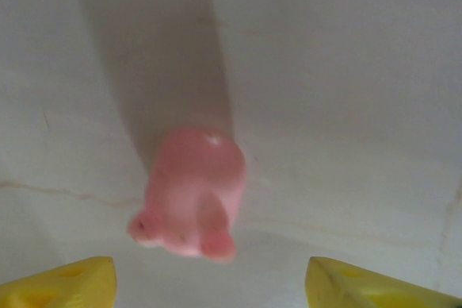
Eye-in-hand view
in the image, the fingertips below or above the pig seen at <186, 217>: below
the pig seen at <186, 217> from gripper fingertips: 0.7 inches
